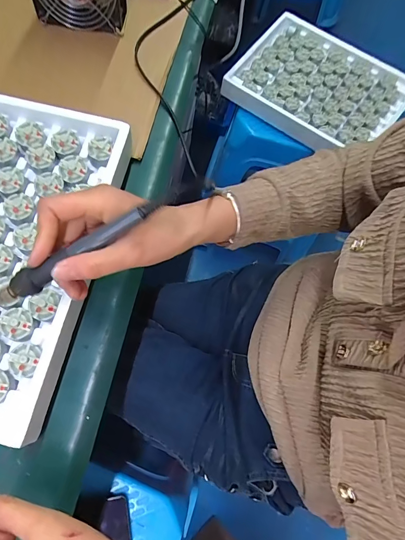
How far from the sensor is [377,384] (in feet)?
0.79

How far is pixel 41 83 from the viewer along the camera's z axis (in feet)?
1.72

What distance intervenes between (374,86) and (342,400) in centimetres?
79.2

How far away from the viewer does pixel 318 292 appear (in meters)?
0.43

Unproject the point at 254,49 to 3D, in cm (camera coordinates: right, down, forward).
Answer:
(10.4, -47.5, 79.9)

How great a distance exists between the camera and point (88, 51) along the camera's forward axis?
1.631 feet

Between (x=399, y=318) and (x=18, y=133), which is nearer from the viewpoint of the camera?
(x=399, y=318)

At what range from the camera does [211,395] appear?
439 millimetres

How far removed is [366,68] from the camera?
0.83 meters

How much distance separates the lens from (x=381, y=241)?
272mm

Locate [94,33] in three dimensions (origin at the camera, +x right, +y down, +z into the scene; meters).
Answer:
(-0.156, -0.326, 0.479)

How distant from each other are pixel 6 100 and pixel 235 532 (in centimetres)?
115.9

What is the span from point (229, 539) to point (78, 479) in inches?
29.59

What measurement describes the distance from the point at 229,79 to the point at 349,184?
0.53 m

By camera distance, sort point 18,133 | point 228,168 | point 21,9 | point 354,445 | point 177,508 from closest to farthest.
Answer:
point 354,445
point 18,133
point 21,9
point 177,508
point 228,168

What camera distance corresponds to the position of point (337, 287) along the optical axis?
28.6 cm

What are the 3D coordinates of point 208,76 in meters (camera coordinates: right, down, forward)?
(0.006, -0.707, 1.323)

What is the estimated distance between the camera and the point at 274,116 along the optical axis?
778 millimetres

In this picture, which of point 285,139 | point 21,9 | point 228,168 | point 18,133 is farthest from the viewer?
point 228,168

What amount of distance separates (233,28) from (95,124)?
1.22 m

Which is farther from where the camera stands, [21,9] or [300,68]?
[300,68]

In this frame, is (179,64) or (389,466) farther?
(179,64)

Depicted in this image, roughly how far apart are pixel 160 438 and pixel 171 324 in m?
0.17
